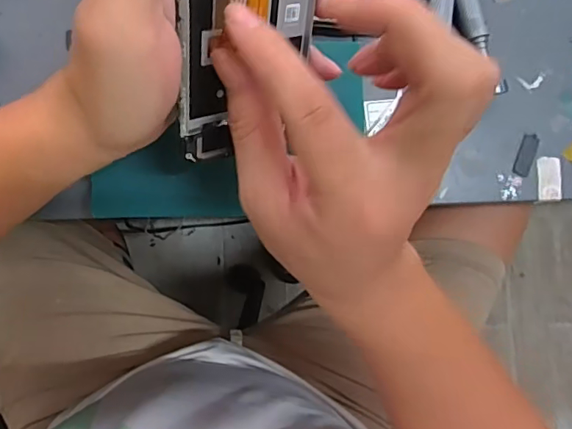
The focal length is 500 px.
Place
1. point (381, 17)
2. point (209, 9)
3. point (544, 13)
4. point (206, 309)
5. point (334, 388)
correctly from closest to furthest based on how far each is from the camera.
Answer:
point (381, 17), point (209, 9), point (544, 13), point (334, 388), point (206, 309)

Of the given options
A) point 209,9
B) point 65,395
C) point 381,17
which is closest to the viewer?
point 381,17

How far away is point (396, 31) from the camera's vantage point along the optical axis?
17.1 centimetres

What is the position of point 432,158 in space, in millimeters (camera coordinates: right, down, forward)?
(53, -23, 201)

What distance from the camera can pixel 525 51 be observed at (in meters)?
0.36

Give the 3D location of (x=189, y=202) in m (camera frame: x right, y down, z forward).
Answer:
(-0.059, -0.008, 0.297)

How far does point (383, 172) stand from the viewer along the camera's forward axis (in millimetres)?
201

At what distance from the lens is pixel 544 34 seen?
359mm

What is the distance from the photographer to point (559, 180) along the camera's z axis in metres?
0.36

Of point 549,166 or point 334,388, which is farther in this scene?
point 334,388

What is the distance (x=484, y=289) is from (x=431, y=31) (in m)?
0.48

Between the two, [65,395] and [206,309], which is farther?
[206,309]

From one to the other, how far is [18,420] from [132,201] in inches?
14.58

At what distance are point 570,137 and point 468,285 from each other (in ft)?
0.83

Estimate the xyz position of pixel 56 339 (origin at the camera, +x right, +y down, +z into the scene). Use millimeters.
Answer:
(-240, 129, 507)

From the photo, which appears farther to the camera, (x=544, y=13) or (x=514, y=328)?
(x=514, y=328)

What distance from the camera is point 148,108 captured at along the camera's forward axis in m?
0.20

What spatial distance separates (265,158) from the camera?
221 millimetres

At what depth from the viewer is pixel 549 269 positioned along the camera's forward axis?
1.19 m

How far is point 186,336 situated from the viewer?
1.878 feet

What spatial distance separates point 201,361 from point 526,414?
0.27 metres

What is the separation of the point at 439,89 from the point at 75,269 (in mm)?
460

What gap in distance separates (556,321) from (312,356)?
801mm
